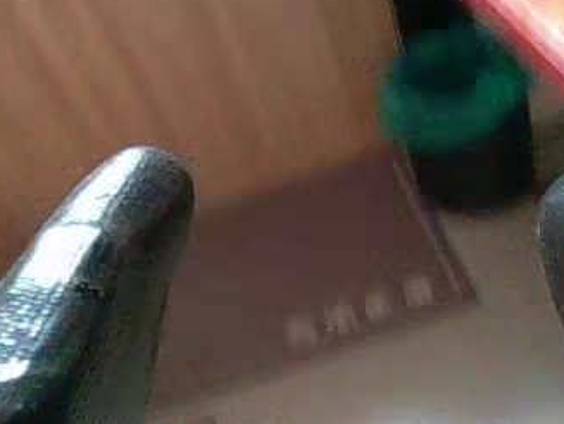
The distance between the camera and pixel (x=16, y=12) comes out to 1.12 m.
The scene depth at pixel (x=480, y=321) is 0.99 m.
Measured from the camera, the farther of pixel (x=52, y=336) and pixel (x=161, y=218) is pixel (x=161, y=218).
Along the camera's viewing axis, pixel (x=438, y=257) is 1.10 m out.
The distance between the lens and pixel (x=323, y=302) is 1.11 m.
